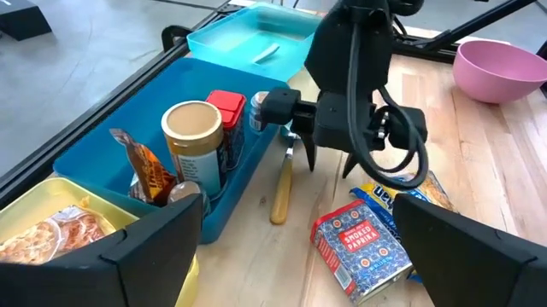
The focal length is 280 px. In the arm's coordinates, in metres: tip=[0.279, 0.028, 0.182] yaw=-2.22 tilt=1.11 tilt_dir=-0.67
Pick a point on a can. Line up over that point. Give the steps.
Can: pixel (192, 136)
Where the gripper would land: below the image
Offset right in the image ~ -0.085 m
Offset up in the image ~ 0.128 m
Image right, in the arm's axes = (cos(yaw), sin(yaw)) = (cos(-2.22), sin(-2.22)) = (-0.605, -0.797)
Image up, in the arm's axes = (-sin(yaw), cos(yaw)) = (0.797, -0.605)
Move = offset right * image right + offset up * image up = -0.085 * (-0.605, -0.797) + 0.128 * (0.797, -0.605) = (0.153, -0.010) m
Goal = tip + move = (0.279, 0.028) + (0.153, -0.010) = (0.432, 0.018) m
Length of the move = sqrt(0.153**2 + (-0.010)**2) = 0.153 m
Lined up before the move (within 0.02 m)? 0.153 >= 0.02, so no
